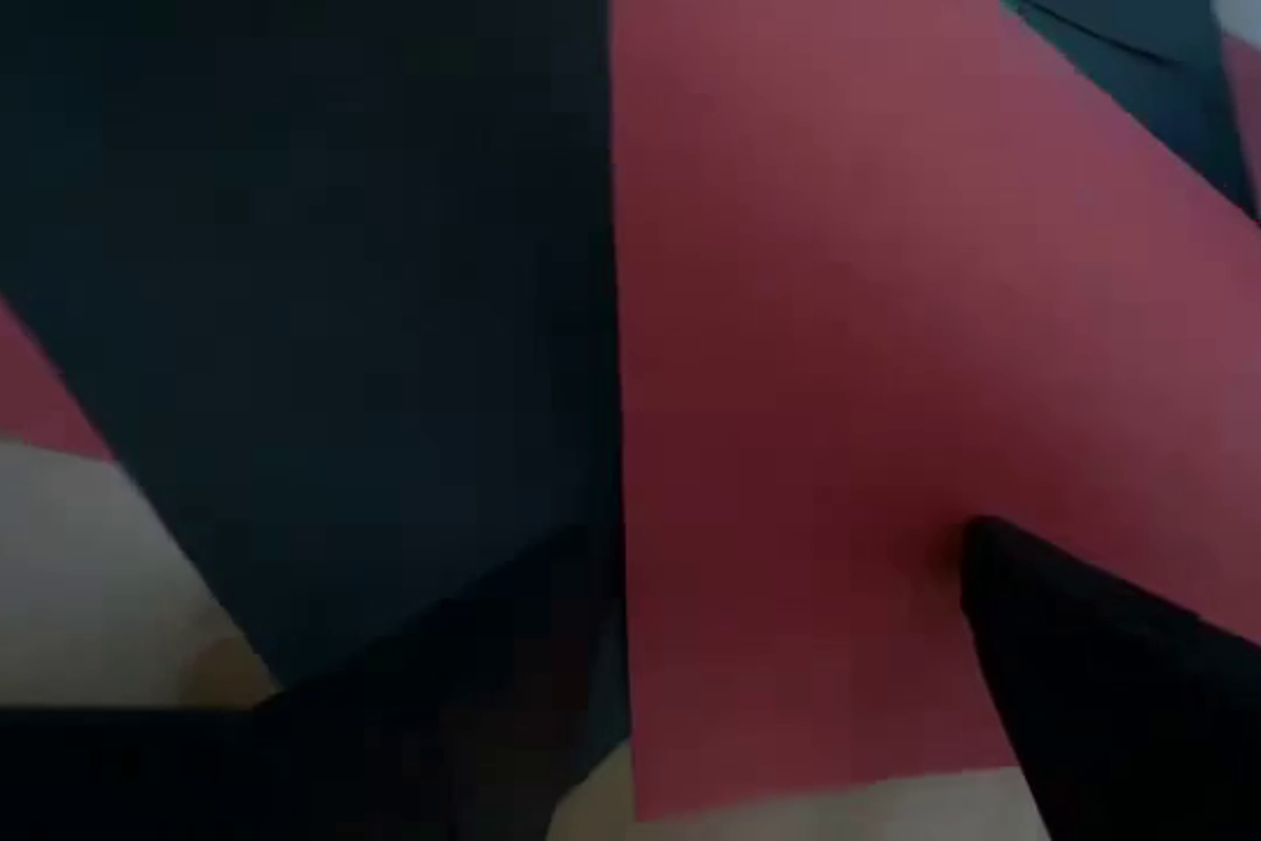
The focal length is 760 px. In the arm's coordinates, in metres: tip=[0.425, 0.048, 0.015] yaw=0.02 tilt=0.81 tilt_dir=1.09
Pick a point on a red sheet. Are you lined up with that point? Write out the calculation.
Red sheet: at (869, 398)
Spot straight below the gripper: (749, 558)
Offset right in the image ≈ 0.012 m
Offset up in the image ≈ 0.023 m
Image right, in the arm's axes = (cos(yaw), sin(yaw)) = (cos(0.02), sin(0.02)) = (1.000, 0.020)
Image up, in the arm's axes = (-sin(yaw), cos(yaw)) = (-0.020, 1.000)
Move = offset right * image right + offset up * image up = 0.012 * (1.000, 0.020) + 0.023 * (-0.020, 1.000) = (0.012, 0.023) m
Target = tip + move = (0.425, 0.048) + (0.012, 0.023) = (0.437, 0.071) m
Distance to move = sqrt(0.012^2 + 0.023^2) = 0.026 m
Lined up (within 0.02 m)? 0.026 >= 0.02, so no
